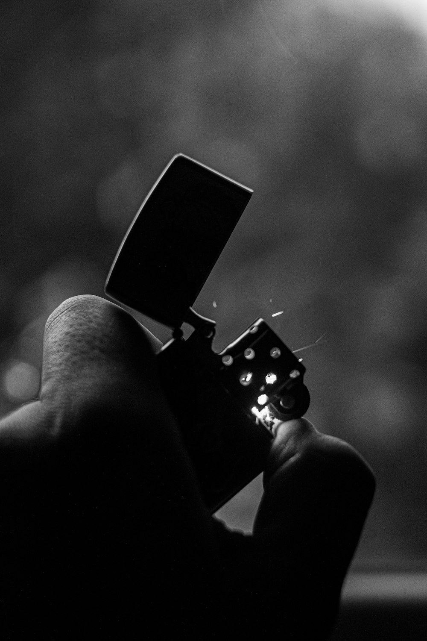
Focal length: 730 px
The longest side of the metal lighter at (191, 366) is approximately eight centimetres.
